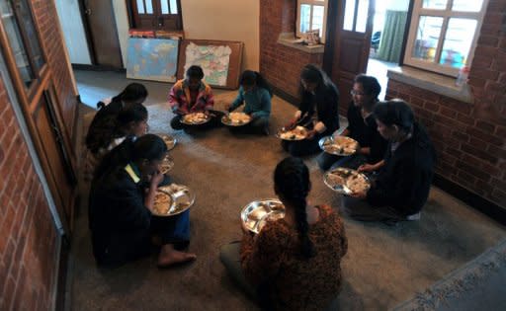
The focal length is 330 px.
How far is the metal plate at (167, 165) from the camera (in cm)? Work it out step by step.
Edge pixels: (171, 157), (161, 172)
Physical span ≈ 14.3 cm
Apparent span = √((171 − 161)² + (172 − 157)²) = 18 px
Distance = focal length × physical span ÷ apparent span = 330 × 14.3 ÷ 18 = 262.2 cm
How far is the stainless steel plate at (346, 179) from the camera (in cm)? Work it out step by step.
Edge pixels: (324, 174), (369, 188)
Physical span ≈ 34.7 cm
Apparent span = √((369 − 324)² + (188 − 174)²) = 47 px
Distance = focal length × physical span ÷ apparent span = 330 × 34.7 ÷ 47 = 243.6 cm
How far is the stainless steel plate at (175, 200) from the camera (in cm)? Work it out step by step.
Edge pixels: (154, 199), (194, 199)
Physical span ≈ 26.5 cm
Apparent span = 194 − 154 = 40 px
Distance = focal length × physical span ÷ apparent span = 330 × 26.5 ÷ 40 = 218.6 cm
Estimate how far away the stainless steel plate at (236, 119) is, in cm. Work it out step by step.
Edge pixels: (221, 119), (251, 119)
Physical span ≈ 32.3 cm
Apparent span = 251 − 221 = 30 px
Distance = focal length × physical span ÷ apparent span = 330 × 32.3 ÷ 30 = 355.3 cm
